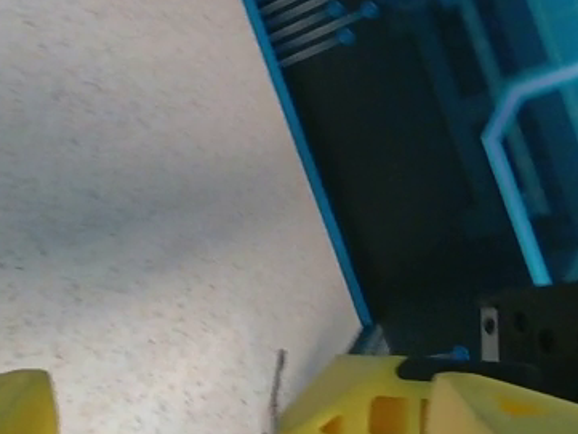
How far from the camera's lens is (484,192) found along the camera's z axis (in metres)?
0.772

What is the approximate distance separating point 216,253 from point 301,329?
0.153 meters

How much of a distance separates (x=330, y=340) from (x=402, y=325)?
0.602 ft

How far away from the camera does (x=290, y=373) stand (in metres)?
0.588

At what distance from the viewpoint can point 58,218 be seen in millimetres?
374

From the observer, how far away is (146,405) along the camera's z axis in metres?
0.401

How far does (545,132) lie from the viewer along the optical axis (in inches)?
28.93

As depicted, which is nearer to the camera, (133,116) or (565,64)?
(133,116)

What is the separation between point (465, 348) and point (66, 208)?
595 millimetres

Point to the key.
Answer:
(276, 399)

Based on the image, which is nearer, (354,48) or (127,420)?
(127,420)

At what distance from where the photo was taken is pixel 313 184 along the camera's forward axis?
804 mm

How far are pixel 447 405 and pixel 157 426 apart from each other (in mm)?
351

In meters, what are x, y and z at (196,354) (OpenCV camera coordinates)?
(-0.069, 0.101, 0.465)

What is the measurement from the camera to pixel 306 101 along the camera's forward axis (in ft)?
2.698

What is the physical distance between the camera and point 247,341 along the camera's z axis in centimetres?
53.7

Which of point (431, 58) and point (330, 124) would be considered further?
point (330, 124)

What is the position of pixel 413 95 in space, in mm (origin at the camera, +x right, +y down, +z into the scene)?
(152, -150, 774)
